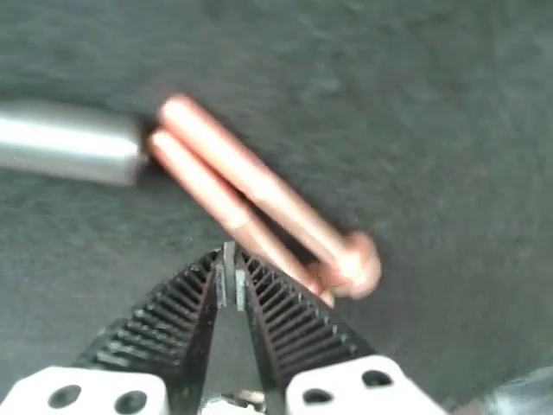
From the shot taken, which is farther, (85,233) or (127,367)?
(85,233)

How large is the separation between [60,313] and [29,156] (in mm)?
85

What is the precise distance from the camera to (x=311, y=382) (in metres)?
0.074

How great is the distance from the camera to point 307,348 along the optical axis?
8.7cm

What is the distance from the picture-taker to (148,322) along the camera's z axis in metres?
0.091

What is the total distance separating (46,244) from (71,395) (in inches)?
3.32

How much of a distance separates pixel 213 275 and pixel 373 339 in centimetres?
9.5

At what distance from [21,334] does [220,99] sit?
0.475ft

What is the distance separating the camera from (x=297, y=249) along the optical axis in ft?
0.463

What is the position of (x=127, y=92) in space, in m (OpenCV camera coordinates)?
(-0.038, -0.029, 0.106)

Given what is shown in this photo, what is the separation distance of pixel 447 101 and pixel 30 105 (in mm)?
112

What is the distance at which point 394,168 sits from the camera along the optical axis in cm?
12.1

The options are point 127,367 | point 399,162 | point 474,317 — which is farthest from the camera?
point 474,317

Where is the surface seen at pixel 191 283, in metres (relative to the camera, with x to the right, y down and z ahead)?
(-0.021, 0.023, 0.109)

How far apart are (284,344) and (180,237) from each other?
0.208 ft

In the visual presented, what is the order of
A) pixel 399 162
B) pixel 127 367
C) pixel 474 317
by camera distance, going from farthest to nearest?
1. pixel 474 317
2. pixel 399 162
3. pixel 127 367

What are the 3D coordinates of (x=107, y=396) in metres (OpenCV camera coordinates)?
(-0.028, 0.034, 0.068)

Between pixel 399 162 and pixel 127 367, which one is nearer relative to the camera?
pixel 127 367

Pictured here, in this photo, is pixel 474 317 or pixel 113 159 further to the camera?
pixel 474 317

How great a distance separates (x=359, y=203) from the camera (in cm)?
12.9

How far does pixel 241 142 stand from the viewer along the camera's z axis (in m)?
0.115

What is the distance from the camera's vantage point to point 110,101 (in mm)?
108

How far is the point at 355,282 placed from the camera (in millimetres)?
136
